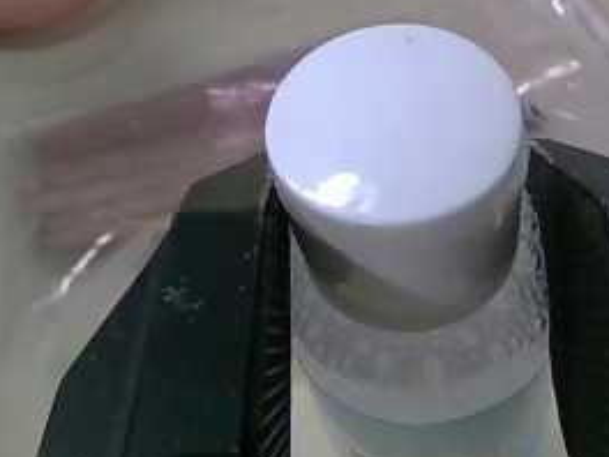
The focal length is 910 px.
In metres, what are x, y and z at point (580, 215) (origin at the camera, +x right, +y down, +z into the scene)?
(0.025, -0.001, 0.082)

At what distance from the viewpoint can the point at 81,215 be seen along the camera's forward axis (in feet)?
0.687

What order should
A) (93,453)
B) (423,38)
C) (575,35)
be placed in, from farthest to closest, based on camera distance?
1. (575,35)
2. (423,38)
3. (93,453)

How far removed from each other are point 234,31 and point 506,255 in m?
0.161

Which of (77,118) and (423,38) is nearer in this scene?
(423,38)

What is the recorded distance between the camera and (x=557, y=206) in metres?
0.088

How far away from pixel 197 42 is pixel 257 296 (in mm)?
172

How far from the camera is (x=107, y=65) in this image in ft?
0.772

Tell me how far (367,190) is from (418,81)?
13 millimetres

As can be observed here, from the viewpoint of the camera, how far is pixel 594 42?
0.210 m

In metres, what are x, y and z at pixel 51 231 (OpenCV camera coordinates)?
(-0.057, 0.000, 0.209)

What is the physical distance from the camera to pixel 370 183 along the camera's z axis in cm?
7.7

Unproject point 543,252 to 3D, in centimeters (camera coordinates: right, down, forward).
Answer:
(2.5, 0.2, 9.5)

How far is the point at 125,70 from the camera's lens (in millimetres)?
233

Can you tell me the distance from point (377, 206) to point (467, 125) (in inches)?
0.44

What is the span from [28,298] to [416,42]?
0.139 meters

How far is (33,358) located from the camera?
193 mm

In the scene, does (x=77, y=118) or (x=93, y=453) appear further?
(x=77, y=118)

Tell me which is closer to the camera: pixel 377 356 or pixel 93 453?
pixel 93 453

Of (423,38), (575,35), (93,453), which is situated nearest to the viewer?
(93,453)

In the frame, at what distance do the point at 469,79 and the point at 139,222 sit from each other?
135 millimetres

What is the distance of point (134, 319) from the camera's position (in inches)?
2.79

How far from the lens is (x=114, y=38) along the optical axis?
240mm
